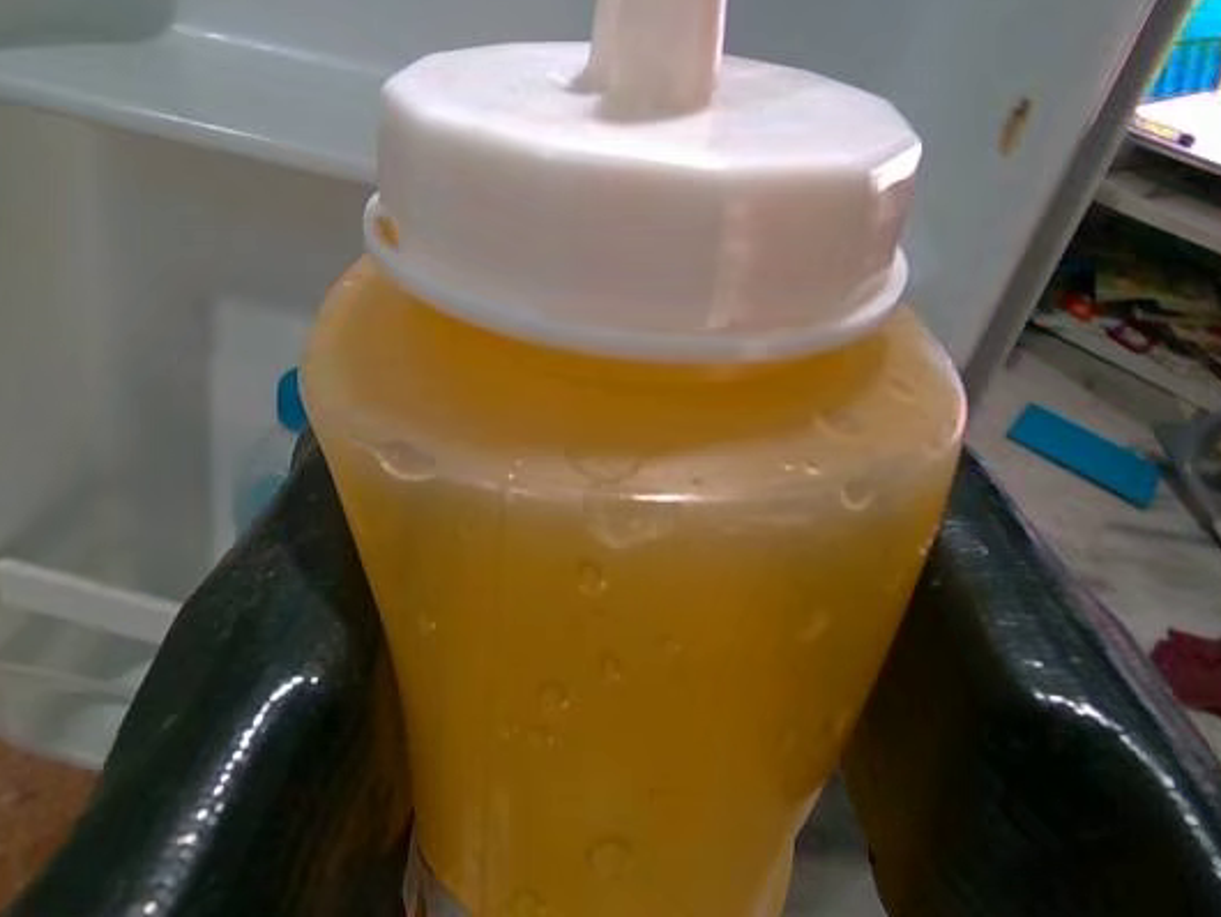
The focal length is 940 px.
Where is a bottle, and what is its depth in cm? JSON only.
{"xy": [634, 415], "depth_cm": 5.7}
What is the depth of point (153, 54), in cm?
30.7
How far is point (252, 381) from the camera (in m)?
0.389
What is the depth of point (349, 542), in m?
0.063
